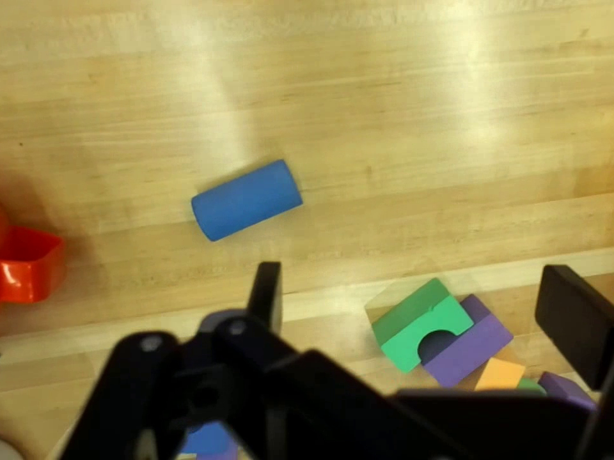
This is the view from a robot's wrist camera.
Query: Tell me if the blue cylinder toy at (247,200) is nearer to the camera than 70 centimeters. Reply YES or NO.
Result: YES.
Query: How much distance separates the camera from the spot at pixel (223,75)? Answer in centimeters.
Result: 35.5 centimeters.
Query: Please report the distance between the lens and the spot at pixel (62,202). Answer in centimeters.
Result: 37.2 centimeters.
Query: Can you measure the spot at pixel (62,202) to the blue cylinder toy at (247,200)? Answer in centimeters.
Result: 15.0 centimeters.
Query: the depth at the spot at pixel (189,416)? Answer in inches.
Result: 4.4 inches.
